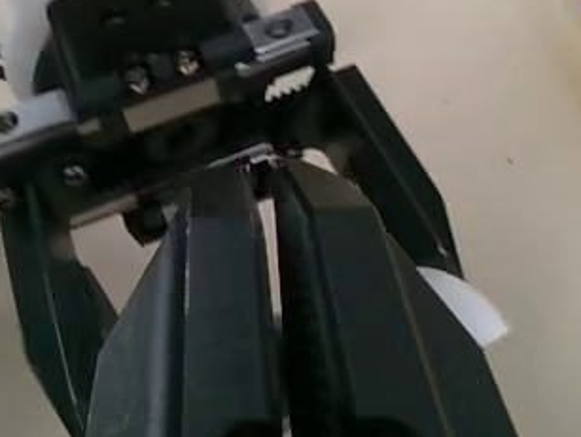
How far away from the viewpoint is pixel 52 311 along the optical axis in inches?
5.01

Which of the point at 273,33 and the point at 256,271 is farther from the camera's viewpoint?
the point at 273,33

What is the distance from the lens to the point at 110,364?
0.07 meters

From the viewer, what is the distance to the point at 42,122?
5.26 inches

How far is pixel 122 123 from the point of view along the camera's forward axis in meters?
0.13

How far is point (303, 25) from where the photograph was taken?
0.14m

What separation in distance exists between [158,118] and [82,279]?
3.3cm

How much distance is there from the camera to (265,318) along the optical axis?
66 millimetres

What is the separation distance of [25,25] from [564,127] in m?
0.23

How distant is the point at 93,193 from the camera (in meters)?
0.14

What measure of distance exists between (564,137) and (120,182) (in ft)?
0.70

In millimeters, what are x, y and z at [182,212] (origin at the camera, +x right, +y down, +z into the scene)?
(-12, -1, 79)

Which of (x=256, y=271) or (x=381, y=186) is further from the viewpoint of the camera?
(x=381, y=186)

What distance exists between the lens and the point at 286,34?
14.1 cm

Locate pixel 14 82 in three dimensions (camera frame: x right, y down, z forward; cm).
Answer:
(-6.0, -3.0, 15.6)

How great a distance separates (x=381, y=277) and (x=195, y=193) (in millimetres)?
23

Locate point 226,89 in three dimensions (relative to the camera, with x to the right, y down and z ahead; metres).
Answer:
(-0.012, -0.024, 0.139)

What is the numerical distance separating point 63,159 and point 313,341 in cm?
8.6

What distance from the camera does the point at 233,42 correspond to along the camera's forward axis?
0.457ft

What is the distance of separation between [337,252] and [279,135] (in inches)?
3.45

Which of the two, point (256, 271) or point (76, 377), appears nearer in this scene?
point (256, 271)
